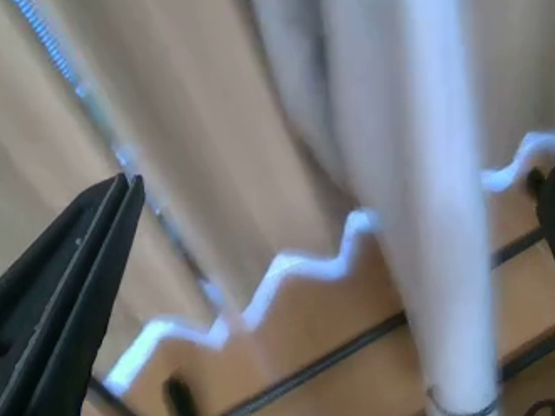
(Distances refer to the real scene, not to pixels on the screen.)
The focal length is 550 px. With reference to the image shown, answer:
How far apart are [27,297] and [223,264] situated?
0.732 m

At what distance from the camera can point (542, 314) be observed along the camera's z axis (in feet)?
2.609

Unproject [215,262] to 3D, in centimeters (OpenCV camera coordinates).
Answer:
(-9.3, 8.1, 82.6)

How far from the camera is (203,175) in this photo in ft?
2.463

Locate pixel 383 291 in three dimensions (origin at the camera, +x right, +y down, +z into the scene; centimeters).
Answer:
(17.4, 13.5, 89.6)

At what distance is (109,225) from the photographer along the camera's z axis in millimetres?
143

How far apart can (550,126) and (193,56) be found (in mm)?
617

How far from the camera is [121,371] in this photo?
919 mm

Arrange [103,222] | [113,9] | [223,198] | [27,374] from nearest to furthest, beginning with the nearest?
[27,374], [103,222], [113,9], [223,198]

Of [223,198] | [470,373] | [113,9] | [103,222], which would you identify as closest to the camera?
[103,222]

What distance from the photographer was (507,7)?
74.0 centimetres

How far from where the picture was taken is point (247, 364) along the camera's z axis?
34.66 inches

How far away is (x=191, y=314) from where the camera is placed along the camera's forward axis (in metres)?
0.876

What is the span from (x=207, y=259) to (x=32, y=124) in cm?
30.5

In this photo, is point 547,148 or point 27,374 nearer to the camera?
point 27,374

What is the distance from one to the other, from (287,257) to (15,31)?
547 millimetres

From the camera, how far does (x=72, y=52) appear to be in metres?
0.558

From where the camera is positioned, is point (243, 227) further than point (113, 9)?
Yes

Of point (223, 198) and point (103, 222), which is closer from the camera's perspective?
point (103, 222)

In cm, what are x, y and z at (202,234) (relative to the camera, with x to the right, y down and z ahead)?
(-10.6, 3.6, 78.2)

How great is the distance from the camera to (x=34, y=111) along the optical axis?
60.7cm

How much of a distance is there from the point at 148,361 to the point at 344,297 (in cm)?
34.7

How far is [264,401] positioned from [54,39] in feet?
1.879
